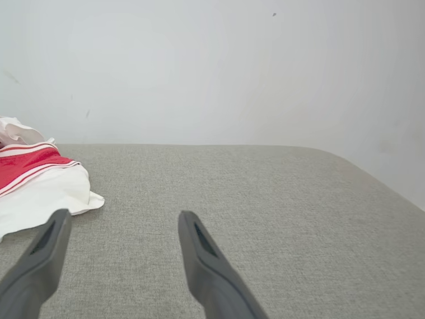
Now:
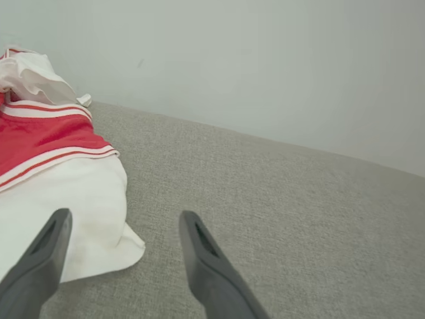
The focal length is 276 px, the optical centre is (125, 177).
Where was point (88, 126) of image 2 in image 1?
[56, 153]
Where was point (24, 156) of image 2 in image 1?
[18, 173]
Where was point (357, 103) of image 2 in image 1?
[249, 111]
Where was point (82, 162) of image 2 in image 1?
[57, 170]
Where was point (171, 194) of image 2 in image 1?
[119, 179]
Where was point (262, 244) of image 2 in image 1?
[179, 192]
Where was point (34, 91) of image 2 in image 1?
[15, 138]
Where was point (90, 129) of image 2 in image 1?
[58, 154]
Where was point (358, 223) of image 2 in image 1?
[243, 174]
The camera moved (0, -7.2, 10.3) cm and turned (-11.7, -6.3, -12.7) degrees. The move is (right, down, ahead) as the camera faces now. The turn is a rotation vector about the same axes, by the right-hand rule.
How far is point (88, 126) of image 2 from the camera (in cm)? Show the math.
Same point in image 1: (56, 153)
Lens distortion: small
Corrected for the turn = (56, 153) rotated by (11.7, 6.3, 12.7) degrees = (98, 84)
Shift in y = 84 - 126 = -42 px
Pixels from centre = 84 - 177 = -93 px
Depth = (focal length · move down - pixels from centre · move ahead) / shift = (276 · (-7.2) - (-93) · 10.3) / (-42) = (-1987.2 - (-957.9)) / (-42) = -1029.3 / (-42) = 24.5 cm
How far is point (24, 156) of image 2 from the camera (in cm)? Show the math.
Same point in image 1: (18, 173)
Lens distortion: small
Corrected for the turn = (18, 173) rotated by (11.7, 6.3, 12.7) degrees = (58, 97)
Shift in y = 97 - 156 = -59 px
Pixels from centre = 97 - 177 = -80 px
Depth = (focal length · move down - pixels from centre · move ahead) / shift = (276 · (-7.2) - (-80) · 10.3) / (-59) = (-1987.2 - (-824)) / (-59) = -1163.2 / (-59) = 19.7 cm
